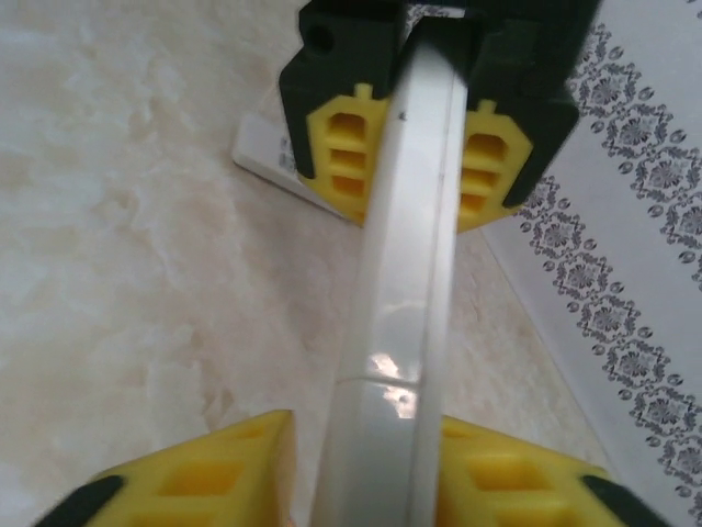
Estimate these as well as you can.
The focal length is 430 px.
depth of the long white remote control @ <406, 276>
7.2 centimetres, roughly.
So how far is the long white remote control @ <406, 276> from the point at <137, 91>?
That's roughly 31.1 centimetres.
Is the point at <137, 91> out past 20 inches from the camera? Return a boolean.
False
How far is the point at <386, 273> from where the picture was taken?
7.2 centimetres.
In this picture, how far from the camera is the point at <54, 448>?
It's roughly 18.0 centimetres from the lens.
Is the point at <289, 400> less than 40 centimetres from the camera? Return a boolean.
True
